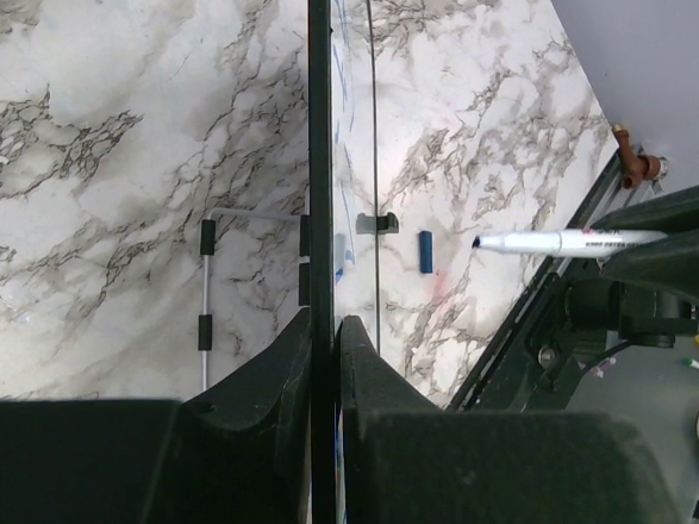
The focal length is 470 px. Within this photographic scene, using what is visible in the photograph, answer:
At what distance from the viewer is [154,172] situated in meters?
0.333

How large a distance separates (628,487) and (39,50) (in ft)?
1.246

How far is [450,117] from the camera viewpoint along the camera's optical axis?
50.5 centimetres

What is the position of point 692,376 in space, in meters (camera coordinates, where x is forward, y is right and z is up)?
(0.767, 0.569, -0.191)

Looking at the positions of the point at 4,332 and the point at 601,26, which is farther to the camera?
the point at 601,26

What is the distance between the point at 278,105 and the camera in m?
0.391

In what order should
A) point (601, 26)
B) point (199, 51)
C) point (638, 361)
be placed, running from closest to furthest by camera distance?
point (199, 51) → point (601, 26) → point (638, 361)

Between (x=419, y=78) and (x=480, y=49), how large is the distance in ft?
0.367

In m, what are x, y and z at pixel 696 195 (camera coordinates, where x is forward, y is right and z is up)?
(0.160, 0.120, 0.023)

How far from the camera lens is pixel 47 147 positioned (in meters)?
0.298

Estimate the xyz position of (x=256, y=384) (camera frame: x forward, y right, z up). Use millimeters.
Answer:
(88, -18, -23)

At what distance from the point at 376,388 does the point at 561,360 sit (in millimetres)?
558

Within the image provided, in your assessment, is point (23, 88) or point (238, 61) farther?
point (238, 61)

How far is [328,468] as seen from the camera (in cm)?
10.4

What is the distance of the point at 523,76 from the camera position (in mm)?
582

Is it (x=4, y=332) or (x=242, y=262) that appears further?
(x=242, y=262)

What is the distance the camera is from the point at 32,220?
291 mm

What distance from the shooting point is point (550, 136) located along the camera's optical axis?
0.605m

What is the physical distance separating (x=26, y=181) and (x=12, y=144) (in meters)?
0.024

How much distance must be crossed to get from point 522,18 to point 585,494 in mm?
678

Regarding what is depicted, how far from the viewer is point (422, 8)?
0.494m

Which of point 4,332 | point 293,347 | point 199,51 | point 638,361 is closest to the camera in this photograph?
point 293,347
